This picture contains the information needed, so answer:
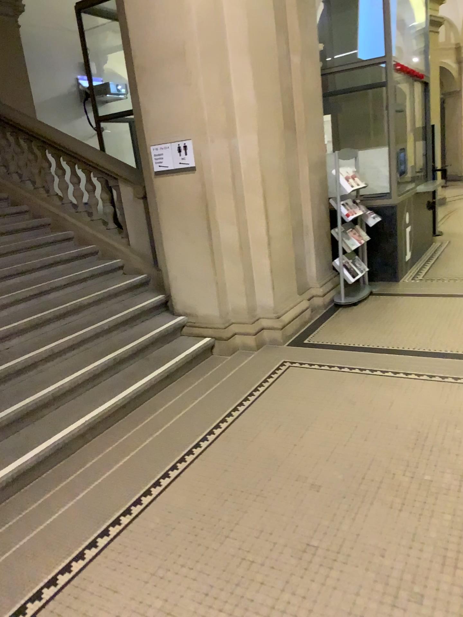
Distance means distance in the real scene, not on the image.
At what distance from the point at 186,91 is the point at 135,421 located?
8.44ft

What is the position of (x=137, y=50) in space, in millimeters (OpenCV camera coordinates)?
(-742, -2005, 4082)

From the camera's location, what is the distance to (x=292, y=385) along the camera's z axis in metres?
3.69

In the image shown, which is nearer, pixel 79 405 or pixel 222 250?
pixel 79 405

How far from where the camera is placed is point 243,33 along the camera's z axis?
405 centimetres

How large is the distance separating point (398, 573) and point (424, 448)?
0.91 m

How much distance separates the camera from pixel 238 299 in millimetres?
4543

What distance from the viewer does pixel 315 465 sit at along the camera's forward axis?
2.70m

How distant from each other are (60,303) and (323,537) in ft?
9.99

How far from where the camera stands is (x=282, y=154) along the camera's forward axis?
190 inches

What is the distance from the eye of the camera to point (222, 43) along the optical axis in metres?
4.00

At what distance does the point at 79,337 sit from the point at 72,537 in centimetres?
195

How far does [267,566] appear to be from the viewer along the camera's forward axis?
206cm

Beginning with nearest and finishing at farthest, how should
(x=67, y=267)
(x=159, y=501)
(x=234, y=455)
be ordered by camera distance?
(x=159, y=501), (x=234, y=455), (x=67, y=267)

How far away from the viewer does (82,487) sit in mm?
2766

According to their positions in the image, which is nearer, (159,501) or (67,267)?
(159,501)

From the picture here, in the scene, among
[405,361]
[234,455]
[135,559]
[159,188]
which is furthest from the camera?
[159,188]

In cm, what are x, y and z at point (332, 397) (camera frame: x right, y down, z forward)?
(69, 64, 343)

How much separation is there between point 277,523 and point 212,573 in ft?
1.28

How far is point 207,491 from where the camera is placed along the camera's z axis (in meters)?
2.59

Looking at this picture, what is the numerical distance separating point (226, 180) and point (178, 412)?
2.00 m

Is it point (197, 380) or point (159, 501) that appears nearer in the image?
point (159, 501)

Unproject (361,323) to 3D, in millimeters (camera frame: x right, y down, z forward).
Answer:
(1221, 198, 4754)
